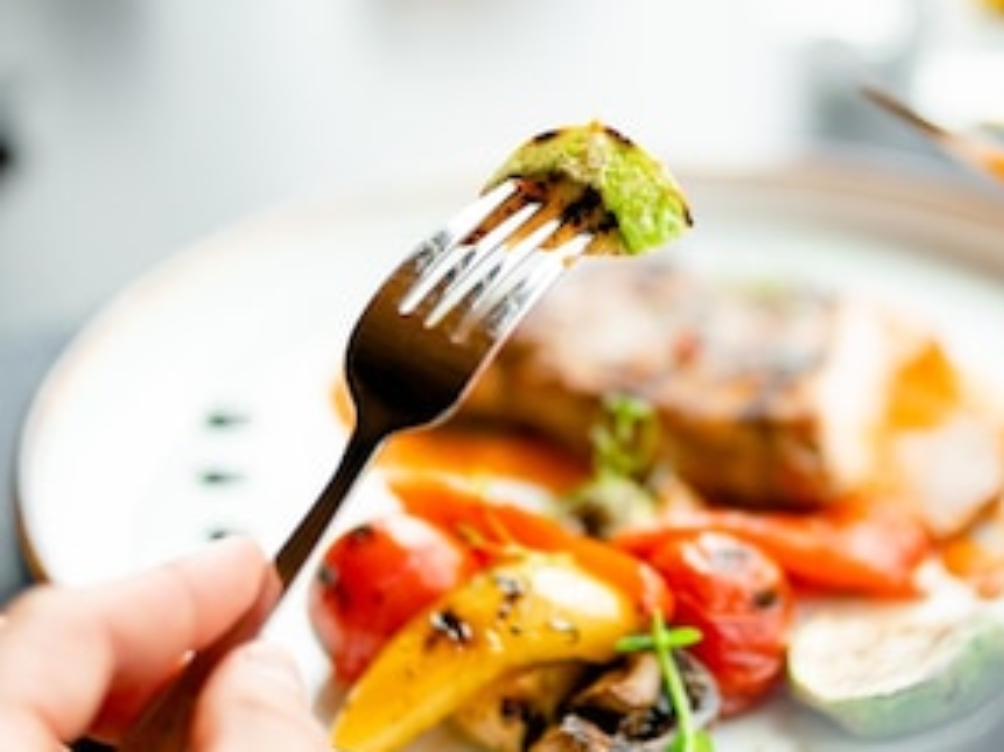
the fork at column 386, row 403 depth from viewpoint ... 0.812 m
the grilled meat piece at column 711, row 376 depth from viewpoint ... 0.957 m
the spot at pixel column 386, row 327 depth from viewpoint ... 0.816 m
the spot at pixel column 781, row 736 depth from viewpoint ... 0.858 m
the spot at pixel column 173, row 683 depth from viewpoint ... 0.762 m
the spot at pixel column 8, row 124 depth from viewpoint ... 1.128 m
